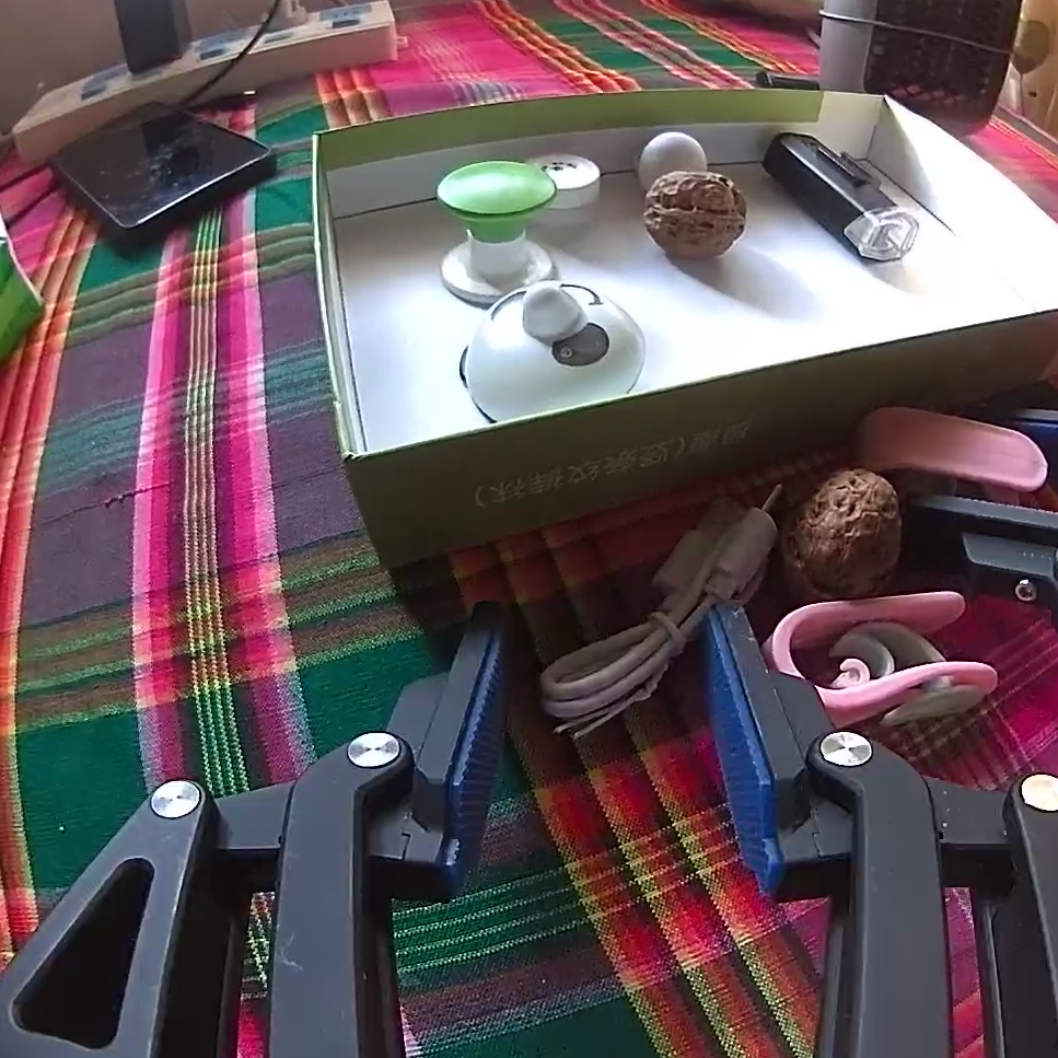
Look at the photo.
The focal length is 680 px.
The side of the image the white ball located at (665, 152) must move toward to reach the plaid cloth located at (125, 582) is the left.
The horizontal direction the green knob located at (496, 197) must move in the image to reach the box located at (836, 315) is right.
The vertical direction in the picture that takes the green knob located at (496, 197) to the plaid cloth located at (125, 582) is down.
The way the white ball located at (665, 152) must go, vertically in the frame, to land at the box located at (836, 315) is down.
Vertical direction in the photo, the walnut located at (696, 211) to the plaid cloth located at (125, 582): down.
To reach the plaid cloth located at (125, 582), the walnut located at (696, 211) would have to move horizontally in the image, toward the left.
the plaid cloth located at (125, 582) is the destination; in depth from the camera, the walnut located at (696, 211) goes closer
